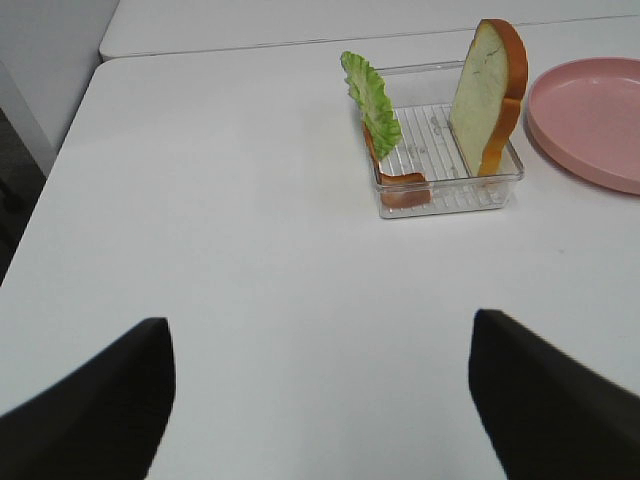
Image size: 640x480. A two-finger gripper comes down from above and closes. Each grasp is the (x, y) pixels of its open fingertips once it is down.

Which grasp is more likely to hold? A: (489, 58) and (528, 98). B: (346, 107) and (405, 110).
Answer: B

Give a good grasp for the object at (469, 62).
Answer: [[363, 146], [421, 132]]

